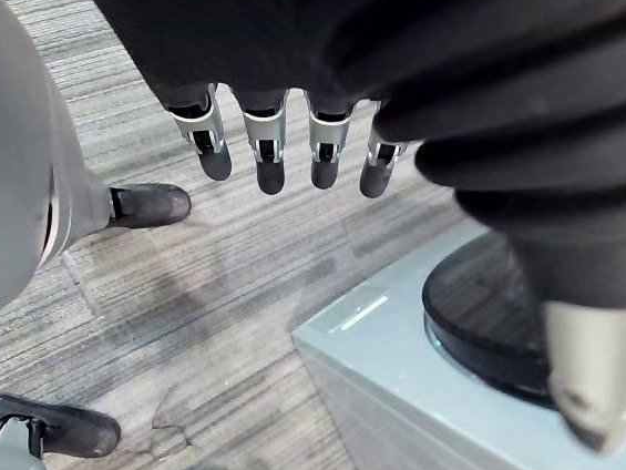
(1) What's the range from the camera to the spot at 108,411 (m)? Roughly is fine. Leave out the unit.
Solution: 0.55
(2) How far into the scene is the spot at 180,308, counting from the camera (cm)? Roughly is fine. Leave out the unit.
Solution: 60
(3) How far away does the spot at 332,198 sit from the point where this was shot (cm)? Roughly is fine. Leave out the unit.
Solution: 72
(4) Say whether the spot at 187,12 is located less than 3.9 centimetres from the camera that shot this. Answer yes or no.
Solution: no
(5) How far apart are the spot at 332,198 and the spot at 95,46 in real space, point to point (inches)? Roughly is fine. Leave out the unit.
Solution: 19
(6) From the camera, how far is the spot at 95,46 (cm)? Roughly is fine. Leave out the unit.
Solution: 59
